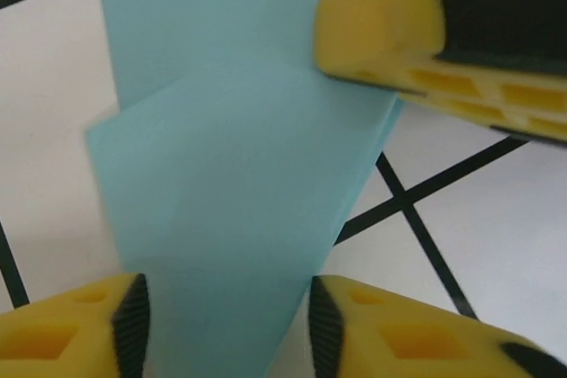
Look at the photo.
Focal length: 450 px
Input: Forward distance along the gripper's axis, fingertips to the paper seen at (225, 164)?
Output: 32 millimeters.
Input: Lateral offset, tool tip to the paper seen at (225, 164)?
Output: 1 millimeter to the left.
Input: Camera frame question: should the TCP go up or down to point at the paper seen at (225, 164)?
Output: Up.
